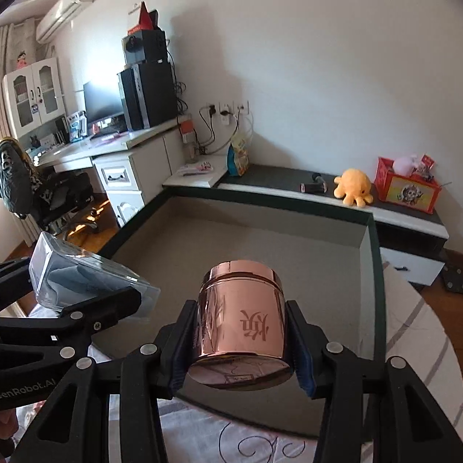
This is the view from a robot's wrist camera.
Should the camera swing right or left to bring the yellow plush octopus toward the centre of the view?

Right

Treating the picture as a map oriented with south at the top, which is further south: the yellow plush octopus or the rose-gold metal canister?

The yellow plush octopus

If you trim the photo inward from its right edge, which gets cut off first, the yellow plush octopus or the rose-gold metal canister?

The yellow plush octopus

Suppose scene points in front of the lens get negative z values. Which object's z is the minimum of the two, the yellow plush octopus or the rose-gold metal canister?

The yellow plush octopus

